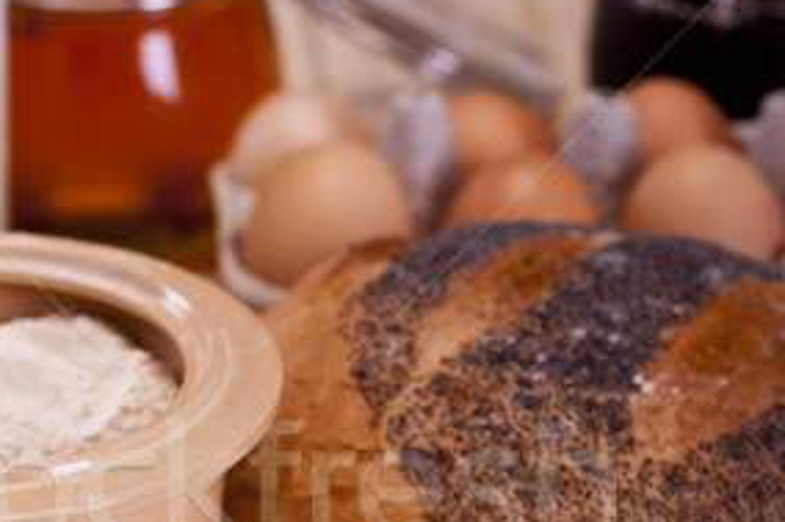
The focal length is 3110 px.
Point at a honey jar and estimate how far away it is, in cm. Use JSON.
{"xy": [186, 51], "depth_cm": 101.4}
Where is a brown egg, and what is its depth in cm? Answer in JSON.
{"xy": [322, 208], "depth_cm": 92.0}
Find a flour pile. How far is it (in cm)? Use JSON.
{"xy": [1, 396], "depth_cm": 81.8}
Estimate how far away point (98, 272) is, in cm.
84.8
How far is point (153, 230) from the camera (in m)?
1.034
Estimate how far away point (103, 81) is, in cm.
100.8
